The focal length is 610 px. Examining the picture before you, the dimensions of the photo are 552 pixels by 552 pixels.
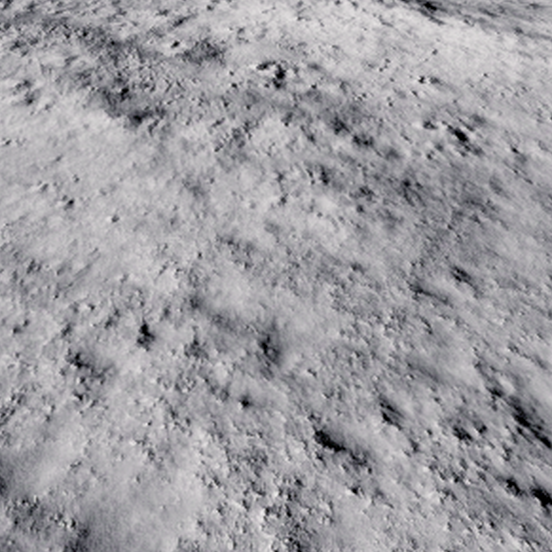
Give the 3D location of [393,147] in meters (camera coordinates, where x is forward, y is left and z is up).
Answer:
(16.72, -3.32, 3.51)

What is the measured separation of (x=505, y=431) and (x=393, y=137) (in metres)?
11.2

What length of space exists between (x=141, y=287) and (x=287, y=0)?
91.5 feet

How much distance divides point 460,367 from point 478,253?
3703 millimetres

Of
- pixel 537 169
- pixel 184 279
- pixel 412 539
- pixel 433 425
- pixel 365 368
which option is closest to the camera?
pixel 412 539

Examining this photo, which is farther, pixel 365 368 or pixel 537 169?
pixel 537 169

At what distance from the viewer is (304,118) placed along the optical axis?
18.6 meters

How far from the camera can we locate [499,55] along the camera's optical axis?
974 inches

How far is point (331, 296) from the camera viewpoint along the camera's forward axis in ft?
35.5

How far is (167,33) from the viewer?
27.3 metres

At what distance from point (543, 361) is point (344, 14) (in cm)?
2676

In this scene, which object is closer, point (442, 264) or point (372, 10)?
point (442, 264)

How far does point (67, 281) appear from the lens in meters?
11.6

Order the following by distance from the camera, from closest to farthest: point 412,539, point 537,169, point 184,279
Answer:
1. point 412,539
2. point 184,279
3. point 537,169

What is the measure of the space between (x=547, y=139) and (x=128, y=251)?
12351 mm

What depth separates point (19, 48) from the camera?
24877mm

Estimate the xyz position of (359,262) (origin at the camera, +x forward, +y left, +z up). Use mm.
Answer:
(11768, -1682, 235)

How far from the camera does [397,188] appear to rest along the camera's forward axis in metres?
14.6

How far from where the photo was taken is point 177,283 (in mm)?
11375

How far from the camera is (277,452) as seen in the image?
7.70 metres

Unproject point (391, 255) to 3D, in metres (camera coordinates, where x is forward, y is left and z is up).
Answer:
(11.98, -2.36, 0.40)

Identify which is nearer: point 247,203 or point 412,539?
point 412,539

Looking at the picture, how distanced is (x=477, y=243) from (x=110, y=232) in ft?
24.7
